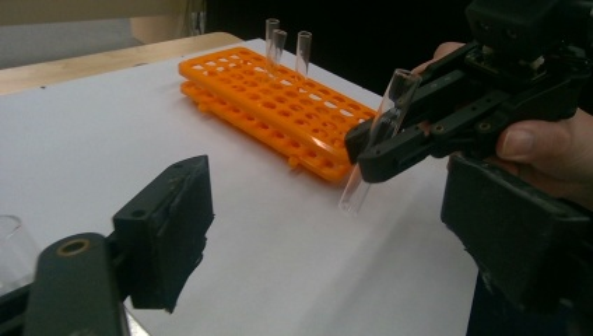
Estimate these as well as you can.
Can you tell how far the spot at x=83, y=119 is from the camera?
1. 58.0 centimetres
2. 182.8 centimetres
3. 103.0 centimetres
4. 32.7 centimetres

4.

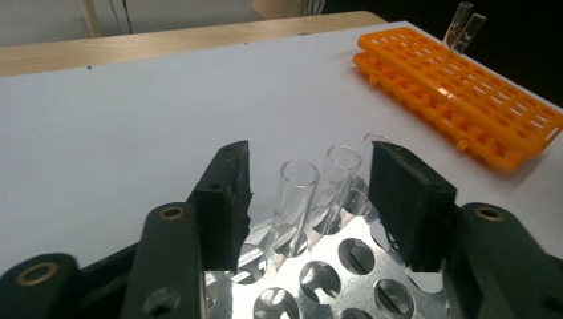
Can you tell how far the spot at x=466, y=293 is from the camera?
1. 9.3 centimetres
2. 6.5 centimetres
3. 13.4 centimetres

2.

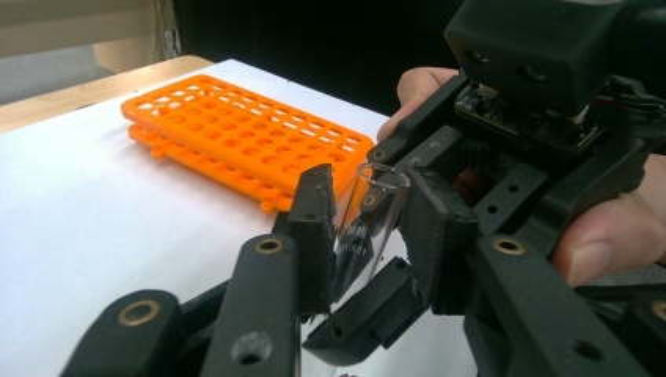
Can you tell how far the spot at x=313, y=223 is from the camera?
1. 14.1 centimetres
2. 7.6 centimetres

2.

